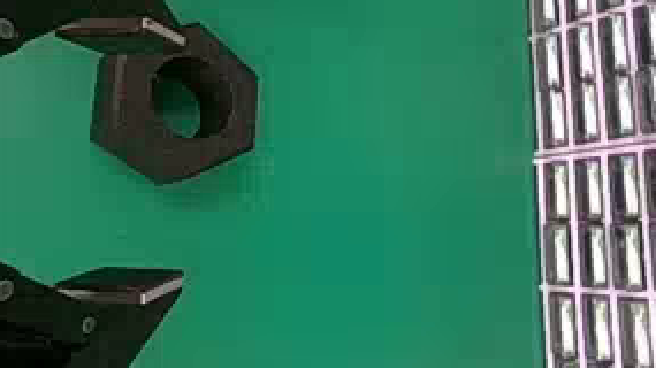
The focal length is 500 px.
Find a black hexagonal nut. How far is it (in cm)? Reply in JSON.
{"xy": [169, 157], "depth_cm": 28.5}
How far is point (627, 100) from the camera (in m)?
0.57
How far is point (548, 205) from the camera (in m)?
0.63
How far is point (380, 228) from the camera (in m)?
0.45
